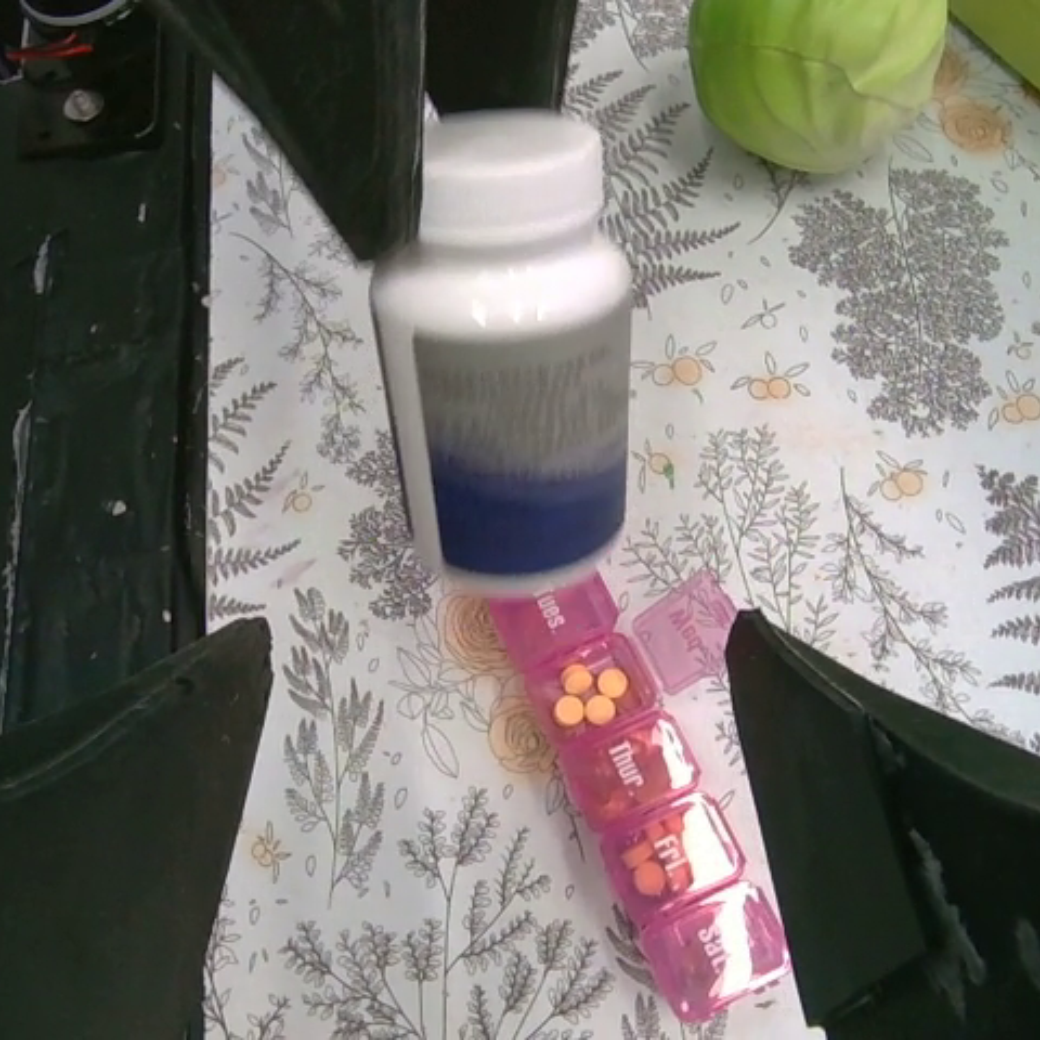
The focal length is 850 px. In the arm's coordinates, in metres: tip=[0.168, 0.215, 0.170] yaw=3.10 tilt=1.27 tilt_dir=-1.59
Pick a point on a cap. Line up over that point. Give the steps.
Cap: pixel (510, 178)
Spot straight below the gripper: (528, 760)
Error right in the picture ≈ 0.004 m
Error up in the picture ≈ 0.062 m
Picture right, in the arm's axes = (cos(yaw), sin(yaw)) = (cos(3.10), sin(3.10)) = (-0.999, 0.042)
Picture up, in the arm's axes = (-sin(yaw), cos(yaw)) = (-0.042, -0.999)
Move = error right · picture right + error up · picture up = 0.004 · (-0.999, 0.042) + 0.062 · (-0.042, -0.999) = (-0.007, -0.062) m
Goal = tip + move = (0.168, 0.215) + (-0.007, -0.062) = (0.161, 0.153) m
Length of the move = √((-0.007)² + (-0.062)²) = 0.062 m
Lined up before moving (within 0.02 m)? 0.062 ≥ 0.02, so no
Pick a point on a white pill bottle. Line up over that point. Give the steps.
White pill bottle: pixel (503, 308)
Spot straight below the gripper: (528, 760)
Error right in the picture ≈ 0.002 m
Error up in the picture ≈ 0.047 m
Picture right, in the arm's axes = (cos(yaw), sin(yaw)) = (cos(3.10), sin(3.10)) = (-0.999, 0.042)
Picture up, in the arm's axes = (-sin(yaw), cos(yaw)) = (-0.042, -0.999)
Move = error right · picture right + error up · picture up = 0.002 · (-0.999, 0.042) + 0.047 · (-0.042, -0.999) = (-0.004, -0.047) m
Goal = tip + move = (0.168, 0.215) + (-0.004, -0.047) = (0.164, 0.168) m
Length of the move = √((-0.004)² + (-0.047)²) = 0.047 m
Lined up before moving (within 0.02 m)? 0.047 ≥ 0.02, so no
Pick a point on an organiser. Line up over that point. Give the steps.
Organiser: pixel (711, 941)
Spot straight below the gripper: (528, 760)
Error right in the picture ≈ 0.055 m
Error up in the picture ≈ -0.056 m
Picture right, in the arm's axes = (cos(yaw), sin(yaw)) = (cos(3.10), sin(3.10)) = (-0.999, 0.042)
Picture up, in the arm's axes = (-sin(yaw), cos(yaw)) = (-0.042, -0.999)
Move = error right · picture right + error up · picture up = 0.055 · (-0.999, 0.042) + (-0.056) · (-0.042, -0.999) = (-0.053, 0.058) m
Goal = tip + move = (0.168, 0.215) + (-0.053, 0.058) = (0.115, 0.273) m
Length of the move = √((-0.053)² + 0.058²) = 0.079 m
Lined up before moving (within 0.02 m)? 0.079 ≥ 0.02, so no
